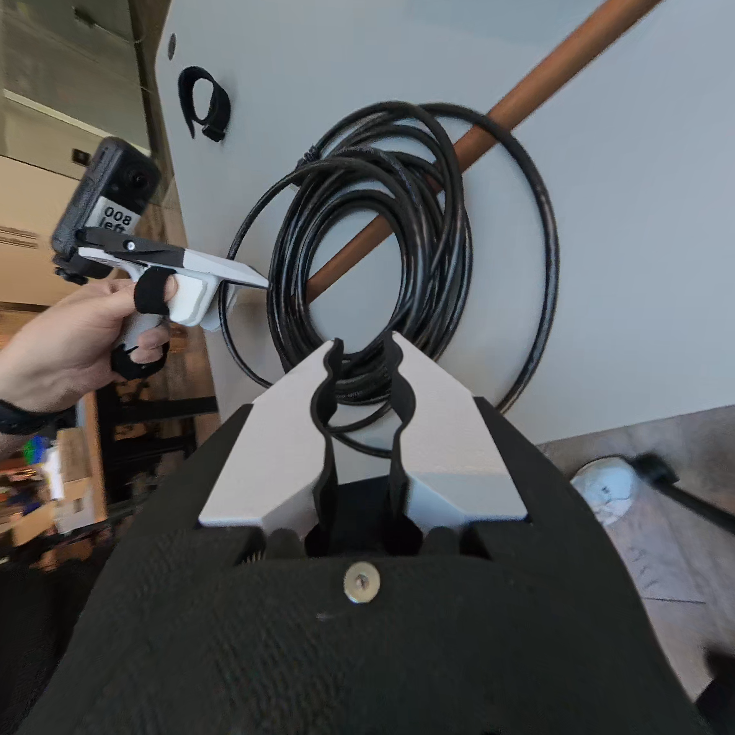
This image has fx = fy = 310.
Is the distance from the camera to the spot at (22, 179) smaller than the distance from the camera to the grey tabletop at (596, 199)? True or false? False.
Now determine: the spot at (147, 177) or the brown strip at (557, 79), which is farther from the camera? spot at (147, 177)
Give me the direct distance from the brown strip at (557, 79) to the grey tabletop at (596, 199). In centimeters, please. 6.7
